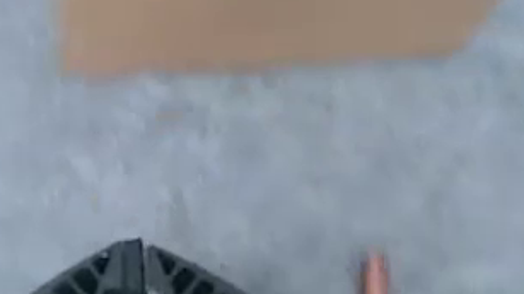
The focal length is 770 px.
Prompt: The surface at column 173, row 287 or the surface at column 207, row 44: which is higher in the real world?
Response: The surface at column 173, row 287

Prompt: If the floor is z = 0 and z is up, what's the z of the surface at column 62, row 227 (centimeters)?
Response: 0.0cm

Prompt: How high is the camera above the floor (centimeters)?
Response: 24.5cm

